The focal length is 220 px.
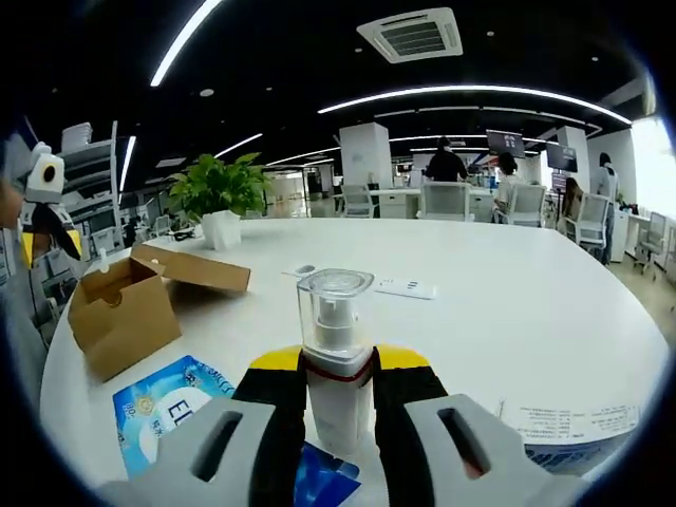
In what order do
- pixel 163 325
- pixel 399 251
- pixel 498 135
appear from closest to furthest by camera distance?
pixel 163 325 → pixel 399 251 → pixel 498 135

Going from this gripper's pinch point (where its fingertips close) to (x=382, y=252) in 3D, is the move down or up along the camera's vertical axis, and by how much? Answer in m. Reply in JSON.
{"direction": "up", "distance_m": 0.047}

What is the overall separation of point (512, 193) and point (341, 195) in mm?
2531

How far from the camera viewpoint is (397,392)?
66 mm

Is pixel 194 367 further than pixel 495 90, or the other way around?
pixel 495 90

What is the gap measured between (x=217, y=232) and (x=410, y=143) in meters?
5.88

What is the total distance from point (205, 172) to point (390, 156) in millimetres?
5592

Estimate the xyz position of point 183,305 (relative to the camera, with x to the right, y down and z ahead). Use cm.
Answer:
(-27.8, 10.1, 31.7)

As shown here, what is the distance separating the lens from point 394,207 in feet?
9.83

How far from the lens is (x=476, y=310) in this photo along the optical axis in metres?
0.24

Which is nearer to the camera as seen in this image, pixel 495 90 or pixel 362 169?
pixel 495 90

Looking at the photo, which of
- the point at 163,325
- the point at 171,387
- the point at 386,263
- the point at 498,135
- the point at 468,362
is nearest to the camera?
the point at 171,387

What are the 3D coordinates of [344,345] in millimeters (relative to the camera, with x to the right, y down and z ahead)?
(2, 39, 83)

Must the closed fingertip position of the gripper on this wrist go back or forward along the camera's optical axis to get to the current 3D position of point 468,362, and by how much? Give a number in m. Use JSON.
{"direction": "forward", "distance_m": 0.035}

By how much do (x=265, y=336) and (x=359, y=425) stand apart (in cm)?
17.5

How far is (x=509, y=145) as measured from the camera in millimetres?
1987

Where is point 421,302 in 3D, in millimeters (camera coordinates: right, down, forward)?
(112, 72, 281)

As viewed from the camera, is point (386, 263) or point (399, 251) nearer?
point (386, 263)

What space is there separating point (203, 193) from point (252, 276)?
15.73 inches

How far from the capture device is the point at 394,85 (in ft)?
9.53

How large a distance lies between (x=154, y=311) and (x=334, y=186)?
5422 millimetres

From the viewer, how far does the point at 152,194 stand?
14.839 feet

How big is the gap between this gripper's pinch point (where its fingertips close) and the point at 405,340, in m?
0.11

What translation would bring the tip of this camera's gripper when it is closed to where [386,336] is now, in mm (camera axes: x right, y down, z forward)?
(40, 40, 99)

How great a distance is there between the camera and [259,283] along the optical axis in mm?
394

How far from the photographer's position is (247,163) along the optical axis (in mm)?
693

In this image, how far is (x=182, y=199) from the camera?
65.3 cm
